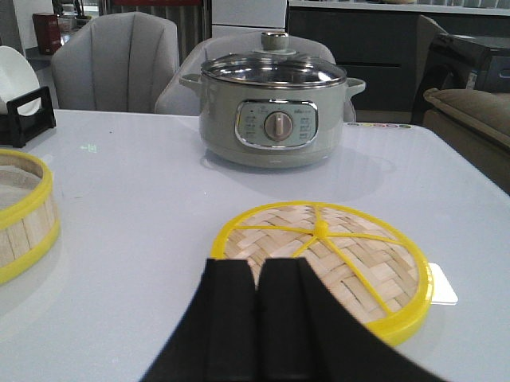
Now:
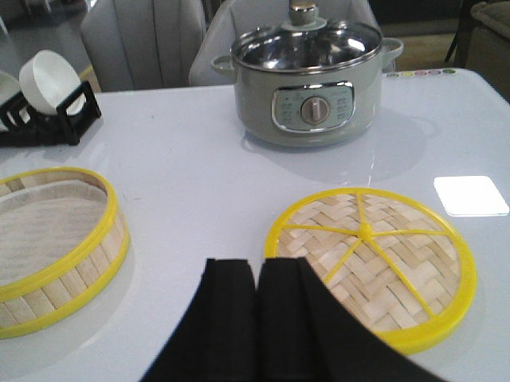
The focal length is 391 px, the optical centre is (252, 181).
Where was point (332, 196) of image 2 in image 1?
[289, 206]
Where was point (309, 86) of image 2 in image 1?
[275, 100]
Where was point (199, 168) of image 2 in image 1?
[152, 176]
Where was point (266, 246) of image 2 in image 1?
[214, 244]
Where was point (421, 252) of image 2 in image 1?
[378, 255]
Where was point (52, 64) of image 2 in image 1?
[12, 61]
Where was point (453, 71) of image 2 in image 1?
[408, 126]
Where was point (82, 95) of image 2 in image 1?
[38, 99]
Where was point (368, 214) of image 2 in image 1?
[325, 219]
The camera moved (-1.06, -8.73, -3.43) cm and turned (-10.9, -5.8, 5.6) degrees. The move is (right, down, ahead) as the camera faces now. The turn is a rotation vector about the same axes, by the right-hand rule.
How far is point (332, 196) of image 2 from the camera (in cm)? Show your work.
In image 1: (289, 206)
Lens distortion: small
With the camera's turn undone = (289, 206) rotated by (10.9, 5.8, -5.6) degrees = (329, 125)
Shift in y = 125 - 196 = -71 px
Pixels from centre = 125 - 181 = -56 px
Depth = (focal length * move down - pixels from centre * move ahead) / shift = (391 * (-8.73) - (-56) * (-3.43)) / (-71) = (-3413.43 - 192.08) / (-71) = -3605.51 / (-71) = 50.8 cm
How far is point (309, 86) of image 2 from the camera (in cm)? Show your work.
In image 1: (275, 100)
Lens distortion: small
With the camera's turn undone = (275, 100) rotated by (10.9, 5.8, -5.6) degrees = (305, 13)
Shift in y = 13 - 86 = -73 px
Pixels from centre = 13 - 181 = -168 px
Depth = (focal length * move down - pixels from centre * move ahead) / shift = (391 * (-8.73) - (-168) * (-3.43)) / (-73) = (-3413.43 - 576.24) / (-73) = -3989.67 / (-73) = 54.7 cm
